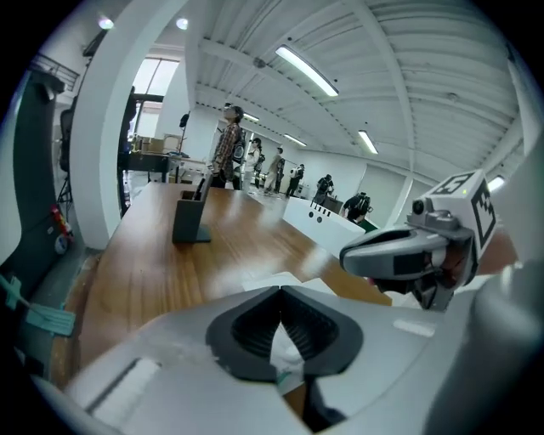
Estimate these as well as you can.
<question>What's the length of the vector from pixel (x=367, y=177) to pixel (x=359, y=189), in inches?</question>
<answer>19.8</answer>
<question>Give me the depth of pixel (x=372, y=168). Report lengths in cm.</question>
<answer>371.4</answer>
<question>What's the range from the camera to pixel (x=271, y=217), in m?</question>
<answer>0.594</answer>
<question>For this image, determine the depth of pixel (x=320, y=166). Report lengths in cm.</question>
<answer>503.8</answer>
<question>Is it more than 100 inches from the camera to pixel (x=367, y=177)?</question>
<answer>yes</answer>
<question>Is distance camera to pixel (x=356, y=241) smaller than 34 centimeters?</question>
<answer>yes</answer>
